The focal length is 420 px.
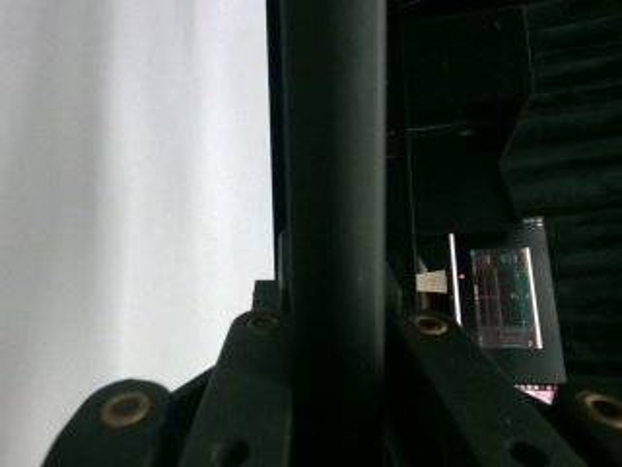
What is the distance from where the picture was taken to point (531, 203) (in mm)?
2173

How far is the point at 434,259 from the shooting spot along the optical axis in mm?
1682

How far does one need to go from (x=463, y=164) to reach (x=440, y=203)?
0.30 meters

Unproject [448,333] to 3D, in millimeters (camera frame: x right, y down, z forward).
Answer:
(23, 17, 71)

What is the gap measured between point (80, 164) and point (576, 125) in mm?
2544

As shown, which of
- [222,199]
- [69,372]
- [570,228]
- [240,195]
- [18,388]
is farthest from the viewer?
[570,228]

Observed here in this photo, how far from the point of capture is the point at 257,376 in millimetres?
61

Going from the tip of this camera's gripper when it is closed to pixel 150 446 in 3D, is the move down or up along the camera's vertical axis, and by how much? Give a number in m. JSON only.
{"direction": "down", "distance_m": 0.020}

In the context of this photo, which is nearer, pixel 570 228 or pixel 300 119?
pixel 300 119

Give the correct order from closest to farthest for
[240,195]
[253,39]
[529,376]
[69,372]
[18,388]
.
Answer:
1. [18,388]
2. [69,372]
3. [240,195]
4. [253,39]
5. [529,376]

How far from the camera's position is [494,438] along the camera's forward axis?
47 mm

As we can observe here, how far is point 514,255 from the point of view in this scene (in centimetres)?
162.5

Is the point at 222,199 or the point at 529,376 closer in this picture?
the point at 222,199

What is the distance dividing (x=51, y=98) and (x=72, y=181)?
32 mm

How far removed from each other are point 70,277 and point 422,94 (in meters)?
1.59

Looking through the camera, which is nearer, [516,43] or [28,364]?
[28,364]

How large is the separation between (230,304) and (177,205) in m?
0.09

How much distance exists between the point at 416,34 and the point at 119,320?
1.66 metres

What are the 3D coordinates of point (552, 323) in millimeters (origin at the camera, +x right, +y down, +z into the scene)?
(865, 324, 1558)

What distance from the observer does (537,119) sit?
2227mm

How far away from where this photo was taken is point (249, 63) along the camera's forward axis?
1.154 feet

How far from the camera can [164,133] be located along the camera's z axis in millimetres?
224

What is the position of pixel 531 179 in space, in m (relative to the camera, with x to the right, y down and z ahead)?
(1.111, -0.270, 2.189)

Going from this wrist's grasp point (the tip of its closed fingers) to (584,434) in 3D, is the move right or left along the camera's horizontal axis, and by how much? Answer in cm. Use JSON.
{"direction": "right", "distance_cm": 3.1}

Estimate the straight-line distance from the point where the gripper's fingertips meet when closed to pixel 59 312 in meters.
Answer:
0.10

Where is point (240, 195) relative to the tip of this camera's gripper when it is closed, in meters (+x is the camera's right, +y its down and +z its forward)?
(-0.056, -0.035, 0.204)

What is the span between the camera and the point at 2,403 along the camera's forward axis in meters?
0.13
